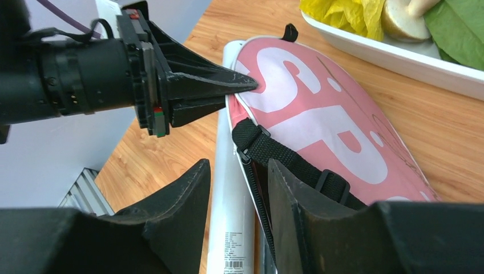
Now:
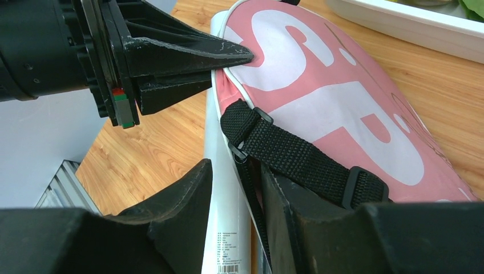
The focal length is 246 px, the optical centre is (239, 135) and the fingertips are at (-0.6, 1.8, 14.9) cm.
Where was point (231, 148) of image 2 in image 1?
[239, 153]
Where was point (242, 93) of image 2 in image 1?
[248, 113]
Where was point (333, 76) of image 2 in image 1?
[318, 101]
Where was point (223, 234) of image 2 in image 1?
[230, 233]
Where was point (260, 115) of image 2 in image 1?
[261, 130]
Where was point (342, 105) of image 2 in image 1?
[323, 123]
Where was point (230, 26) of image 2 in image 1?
[240, 60]
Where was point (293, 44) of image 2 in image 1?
[288, 75]
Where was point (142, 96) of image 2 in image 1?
[174, 113]
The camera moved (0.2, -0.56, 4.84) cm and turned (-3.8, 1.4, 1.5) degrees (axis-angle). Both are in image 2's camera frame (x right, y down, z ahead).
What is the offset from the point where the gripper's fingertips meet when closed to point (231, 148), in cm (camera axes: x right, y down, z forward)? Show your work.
Match in image 1: (239, 153)
Lens distortion: small
Without the rotation = (239, 153) rotated by (3.8, -1.4, -1.5) degrees = (233, 137)
Shift in y = 137 - 148 = -11 px
Pixels from centre = 137 - 135 = 2 px
Depth = (focal length * move down - pixels from centre * move ahead) / shift = (246 * (-0.56) - 2 * 4.84) / (-11) = (-137.76 - 9.68) / (-11) = -147.44 / (-11) = 13.4 cm
Right of the camera = (x - centre x) * depth / focal length = (231 - 239) * 13.4 / 246 = -0.4 cm
Down from the camera = (y - centre y) * depth / focal length = (148 - 135) * 13.4 / 246 = 0.7 cm
From the fingertips = (right, down, depth) - fingertips = (-0.4, 0.7, 13.4) - (-0.6, 1.8, 14.9) = (0.2, -1.1, -1.5) cm
Is that point where the fingertips would close? maybe
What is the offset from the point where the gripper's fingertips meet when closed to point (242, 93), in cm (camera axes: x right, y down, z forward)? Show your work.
Match in image 1: (248, 113)
Lens distortion: small
Without the rotation = (248, 113) rotated by (3.8, -1.4, -1.5) degrees = (241, 96)
Shift in y = 96 - 93 = 3 px, too small to triangulate
Depth ≈ 14.6 cm
Right of the camera = (x - centre x) * depth / focal length = (242 - 239) * 14.6 / 246 = 0.2 cm
Down from the camera = (y - centre y) * depth / focal length = (93 - 135) * 14.6 / 246 = -2.5 cm
From the fingertips = (right, down, depth) - fingertips = (0.2, -2.5, 14.6) - (-0.6, 1.8, 14.9) = (0.8, -4.3, -0.3) cm
Is that point where the fingertips would close? no
